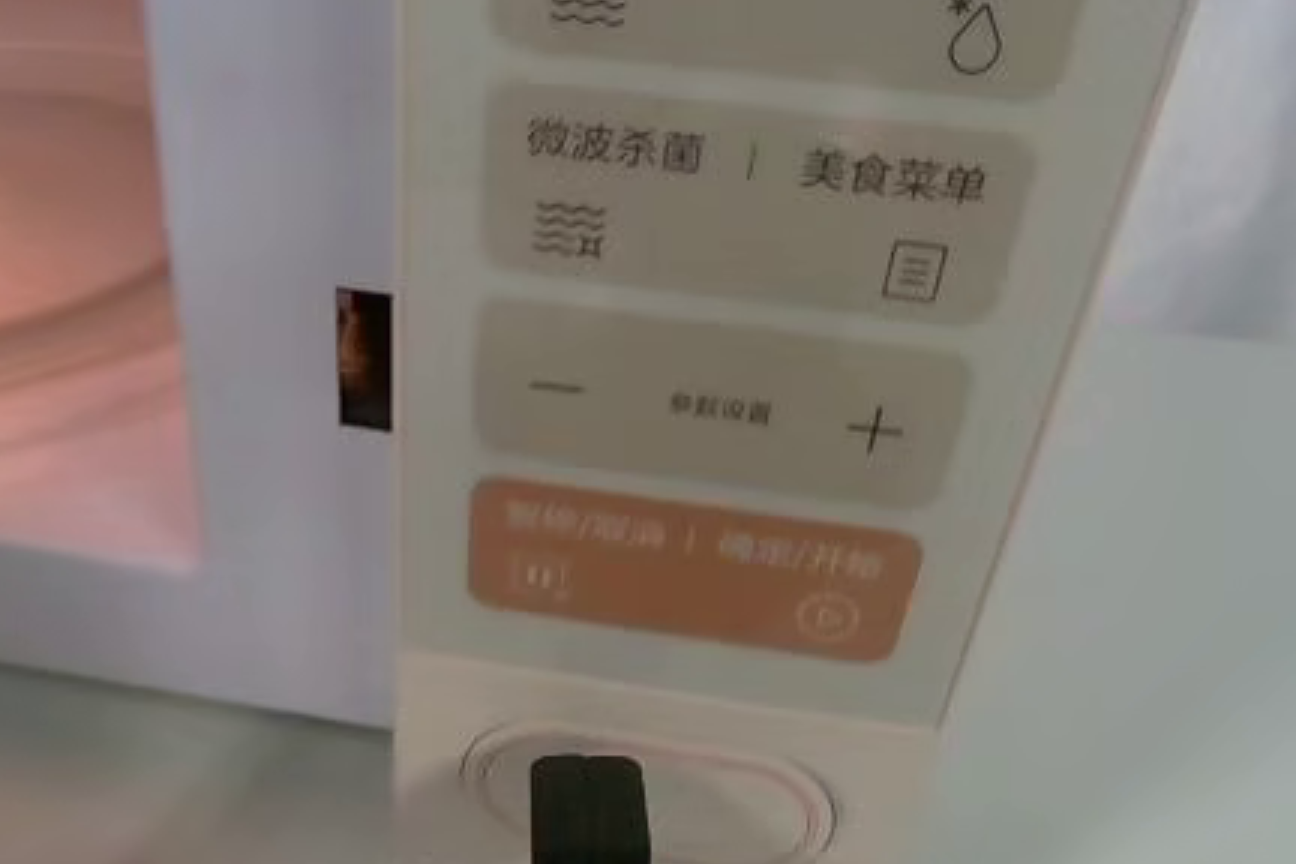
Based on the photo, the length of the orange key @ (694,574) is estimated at 58 mm.
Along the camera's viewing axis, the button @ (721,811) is 180 mm out.
